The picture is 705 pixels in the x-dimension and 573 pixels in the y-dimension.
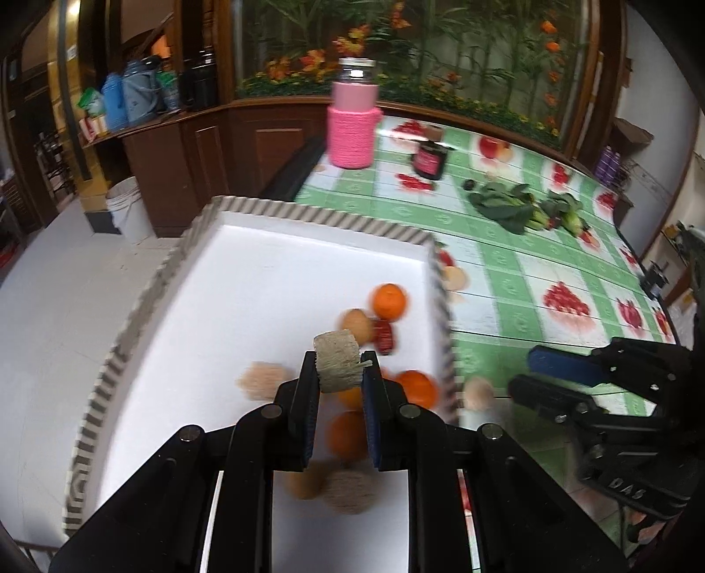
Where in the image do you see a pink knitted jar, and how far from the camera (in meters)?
(353, 126), 0.359 meters

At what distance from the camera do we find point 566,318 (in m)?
0.235

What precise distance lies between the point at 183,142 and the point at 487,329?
1.378 metres

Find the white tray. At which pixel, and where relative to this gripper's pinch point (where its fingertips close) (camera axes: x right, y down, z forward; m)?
[273,264], offset (-0.060, -0.057, 0.113)

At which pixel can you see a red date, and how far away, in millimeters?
(384,336), 194 millimeters

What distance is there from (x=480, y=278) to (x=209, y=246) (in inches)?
11.25

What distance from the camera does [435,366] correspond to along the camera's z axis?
191 millimetres

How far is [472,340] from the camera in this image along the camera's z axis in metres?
0.216

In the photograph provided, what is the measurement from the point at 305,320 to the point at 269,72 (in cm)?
131.1

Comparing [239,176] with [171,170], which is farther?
[239,176]

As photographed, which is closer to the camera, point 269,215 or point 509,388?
point 509,388

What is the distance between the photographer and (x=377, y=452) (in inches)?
2.81

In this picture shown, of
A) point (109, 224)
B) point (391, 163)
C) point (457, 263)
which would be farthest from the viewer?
point (109, 224)

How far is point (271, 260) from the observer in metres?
0.247

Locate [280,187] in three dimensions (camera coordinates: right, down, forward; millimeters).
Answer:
(-82, -141, 353)

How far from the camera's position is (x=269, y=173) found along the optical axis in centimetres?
129.6

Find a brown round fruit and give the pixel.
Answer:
(356, 324)

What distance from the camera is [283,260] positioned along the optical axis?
249 millimetres

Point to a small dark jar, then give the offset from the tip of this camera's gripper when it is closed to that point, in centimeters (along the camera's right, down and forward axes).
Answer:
(428, 159), offset (14.7, -24.7, 26.4)

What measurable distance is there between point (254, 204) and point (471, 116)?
126.3 centimetres

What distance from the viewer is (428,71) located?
2.974ft

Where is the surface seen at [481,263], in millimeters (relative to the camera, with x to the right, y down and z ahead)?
(164, -29, 283)
